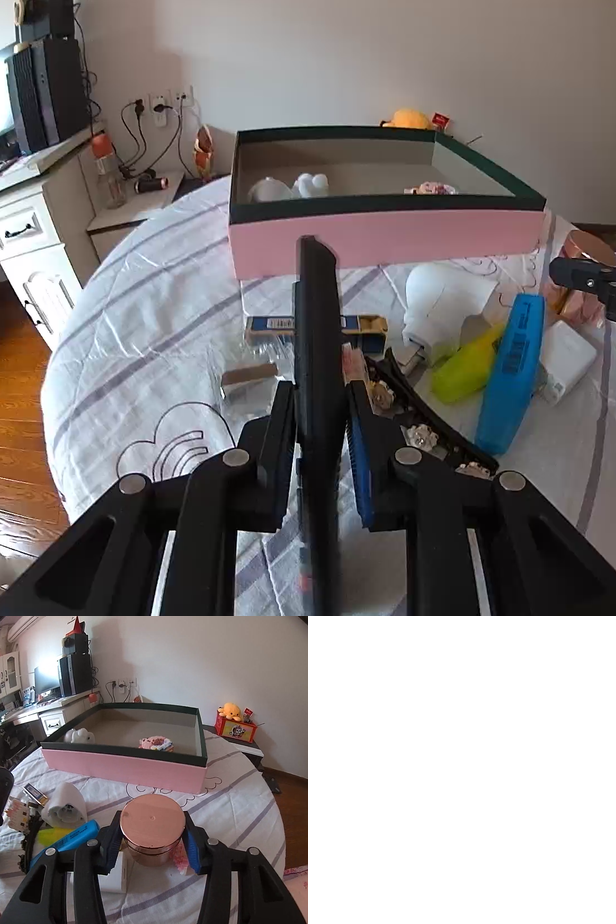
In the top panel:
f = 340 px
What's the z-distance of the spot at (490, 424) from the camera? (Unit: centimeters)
14.3
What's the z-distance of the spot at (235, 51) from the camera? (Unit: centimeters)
97.5
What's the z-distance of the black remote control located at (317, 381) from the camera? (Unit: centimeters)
10.2
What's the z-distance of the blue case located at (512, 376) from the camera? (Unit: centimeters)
15.2
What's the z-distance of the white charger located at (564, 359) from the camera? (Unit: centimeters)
16.1
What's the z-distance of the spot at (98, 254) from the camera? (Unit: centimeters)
100.3
